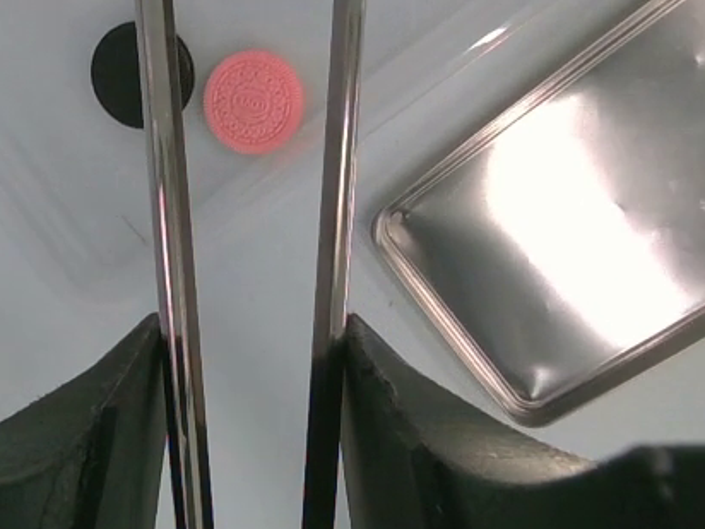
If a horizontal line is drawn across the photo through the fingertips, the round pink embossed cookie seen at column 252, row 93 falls above it.
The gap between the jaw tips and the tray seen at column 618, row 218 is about 0.193 m.
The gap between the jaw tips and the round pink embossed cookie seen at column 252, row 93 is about 0.163 m.
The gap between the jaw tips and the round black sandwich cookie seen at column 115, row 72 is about 0.183 m.
